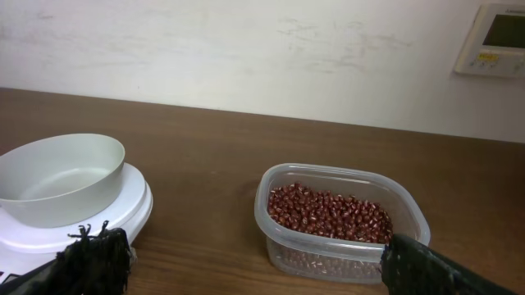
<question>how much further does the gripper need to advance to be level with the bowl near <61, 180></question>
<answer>It's 19.1 centimeters.</answer>
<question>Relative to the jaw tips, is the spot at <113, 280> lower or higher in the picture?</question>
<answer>In the picture, the spot at <113, 280> appears lower than the jaw tips.</answer>
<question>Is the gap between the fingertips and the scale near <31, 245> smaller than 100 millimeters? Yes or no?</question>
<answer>no</answer>
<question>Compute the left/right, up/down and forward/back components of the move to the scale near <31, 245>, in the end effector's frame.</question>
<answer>Go 20.8 centimeters left, 10.9 centimeters down and 10.7 centimeters forward.</answer>
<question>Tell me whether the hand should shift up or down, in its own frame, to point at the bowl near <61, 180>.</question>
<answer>In the gripper's frame, pointing straight at the bowl near <61, 180> requires the gripper to move down.</answer>
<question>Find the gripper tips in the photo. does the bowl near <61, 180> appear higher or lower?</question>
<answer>In the photo, the bowl near <61, 180> appears higher than the gripper tips.</answer>
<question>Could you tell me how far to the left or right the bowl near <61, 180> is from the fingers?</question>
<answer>It comes to 23.4 centimeters left.</answer>
